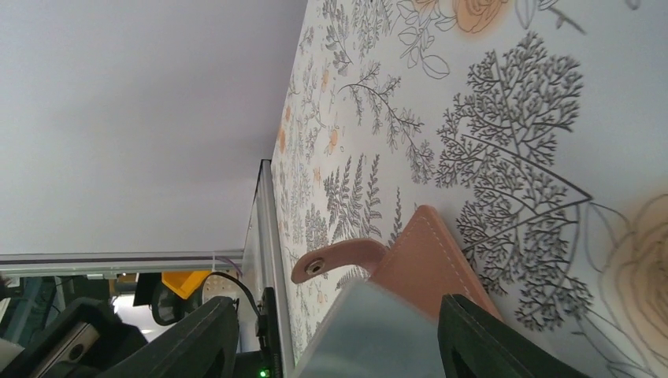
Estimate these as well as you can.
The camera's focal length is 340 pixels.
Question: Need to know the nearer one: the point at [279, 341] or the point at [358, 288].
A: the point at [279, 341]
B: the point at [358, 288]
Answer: B

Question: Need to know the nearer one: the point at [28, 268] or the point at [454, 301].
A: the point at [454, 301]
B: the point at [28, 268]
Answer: A

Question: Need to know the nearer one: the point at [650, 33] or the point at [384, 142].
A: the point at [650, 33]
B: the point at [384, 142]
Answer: A

